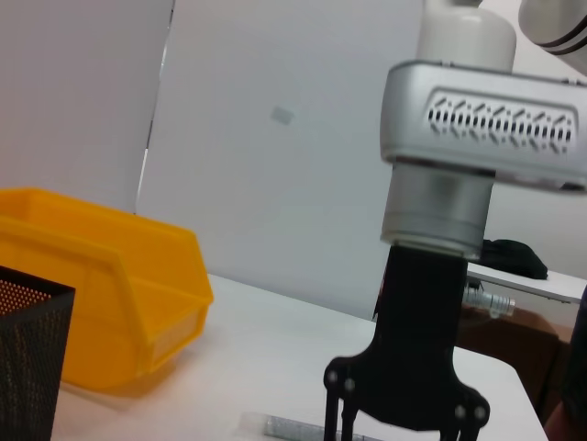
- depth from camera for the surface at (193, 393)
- 48.1 centimeters
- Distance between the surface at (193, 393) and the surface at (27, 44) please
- 38.5 centimeters
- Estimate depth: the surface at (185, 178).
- 87.3 centimeters
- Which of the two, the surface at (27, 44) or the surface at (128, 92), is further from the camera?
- the surface at (128, 92)
